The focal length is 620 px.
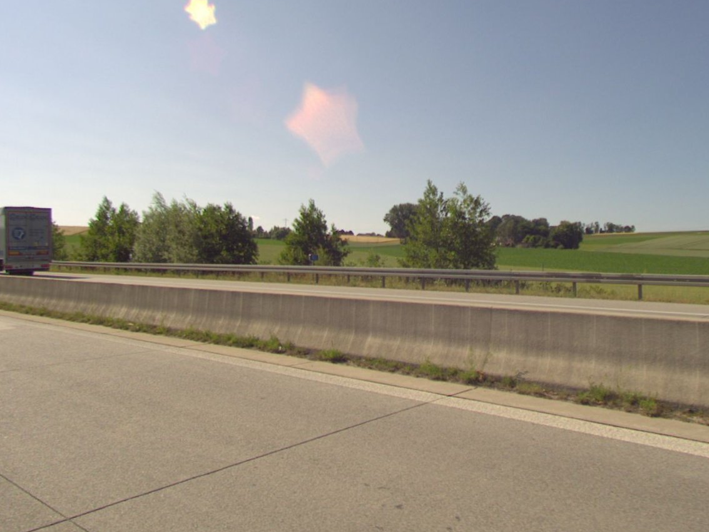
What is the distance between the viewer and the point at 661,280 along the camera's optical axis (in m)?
17.5

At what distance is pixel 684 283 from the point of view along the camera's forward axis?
17012 millimetres

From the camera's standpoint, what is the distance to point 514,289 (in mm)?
21553

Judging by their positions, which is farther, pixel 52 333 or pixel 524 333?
pixel 52 333

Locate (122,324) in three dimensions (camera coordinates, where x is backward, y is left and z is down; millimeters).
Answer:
(-12386, 4478, 1097)

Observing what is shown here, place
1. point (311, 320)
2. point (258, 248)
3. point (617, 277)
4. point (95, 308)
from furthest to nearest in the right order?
point (258, 248)
point (617, 277)
point (95, 308)
point (311, 320)

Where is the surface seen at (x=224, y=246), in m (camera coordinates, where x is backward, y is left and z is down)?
(-40.60, 8.35, -1.25)

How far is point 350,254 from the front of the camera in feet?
119

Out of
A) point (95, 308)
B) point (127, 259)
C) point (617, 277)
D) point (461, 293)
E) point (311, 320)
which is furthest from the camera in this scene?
point (127, 259)

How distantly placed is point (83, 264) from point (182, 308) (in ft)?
145

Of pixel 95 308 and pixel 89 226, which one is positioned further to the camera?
pixel 89 226

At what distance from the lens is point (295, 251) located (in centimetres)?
3521

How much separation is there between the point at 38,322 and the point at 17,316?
1768 millimetres

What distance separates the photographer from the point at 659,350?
573cm

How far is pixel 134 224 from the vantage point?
170 ft

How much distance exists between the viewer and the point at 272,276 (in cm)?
3539

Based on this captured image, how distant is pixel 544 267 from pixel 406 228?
26.0 ft

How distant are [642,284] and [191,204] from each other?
121 feet

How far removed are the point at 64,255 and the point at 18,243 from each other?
94.4 inches

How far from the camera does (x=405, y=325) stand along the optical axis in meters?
7.80

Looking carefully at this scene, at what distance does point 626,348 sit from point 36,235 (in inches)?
1422

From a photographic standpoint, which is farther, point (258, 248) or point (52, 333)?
point (258, 248)

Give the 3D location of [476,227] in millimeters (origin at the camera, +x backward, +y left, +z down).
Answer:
(-28106, -5551, -1713)
